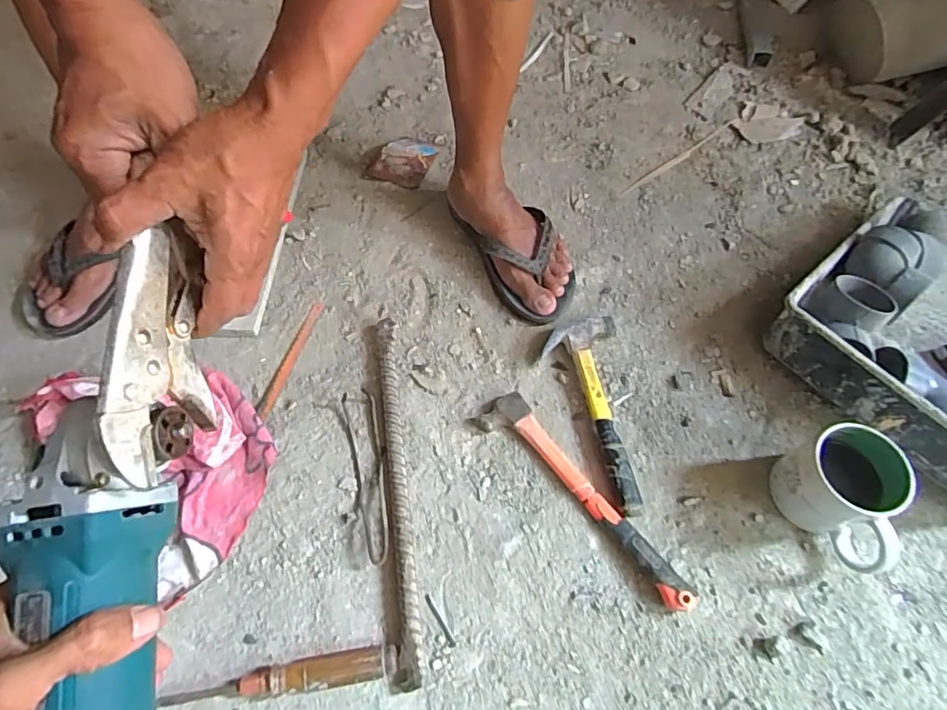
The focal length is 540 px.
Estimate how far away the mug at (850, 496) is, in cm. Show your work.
Edges: (775, 461), (900, 557)
Actual span ≈ 14.6 cm
Span in pixels = sqrt((900 - 775)^2 + (557 - 461)^2) = 158 px
Depth = focal length * actual span / span in pixels = 540 * 14.6 / 158 = 49.9 cm
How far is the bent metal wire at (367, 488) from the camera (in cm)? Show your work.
Edges: (359, 390), (385, 563)
Actual span ≈ 17.8 cm
Span in pixels = sqrt((385 - 359)^2 + (563 - 390)^2) = 175 px
Depth = focal length * actual span / span in pixels = 540 * 17.8 / 175 = 54.9 cm
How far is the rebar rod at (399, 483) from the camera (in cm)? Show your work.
Edges: (389, 318), (411, 691)
Actual span ≈ 37.7 cm
Span in pixels = sqrt((411 - 389)^2 + (691 - 318)^2) = 374 px
Depth = focal length * actual span / span in pixels = 540 * 37.7 / 374 = 54.4 cm
